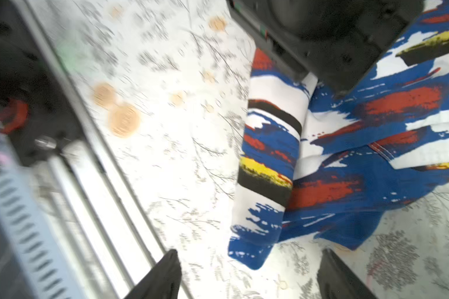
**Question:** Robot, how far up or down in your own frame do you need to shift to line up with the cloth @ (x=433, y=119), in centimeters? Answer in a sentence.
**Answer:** Move 2 cm up.

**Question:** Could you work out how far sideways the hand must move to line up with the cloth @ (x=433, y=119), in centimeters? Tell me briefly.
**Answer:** Close to 20 cm right.

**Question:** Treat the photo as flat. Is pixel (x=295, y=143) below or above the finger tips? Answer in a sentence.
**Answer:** In the photo, pixel (x=295, y=143) is above the finger tips.

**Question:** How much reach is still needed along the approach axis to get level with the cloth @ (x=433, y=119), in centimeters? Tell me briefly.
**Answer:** Close to 14 cm.

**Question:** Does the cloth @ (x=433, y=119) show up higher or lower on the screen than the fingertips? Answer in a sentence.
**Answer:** The cloth @ (x=433, y=119) is higher in the camera image.

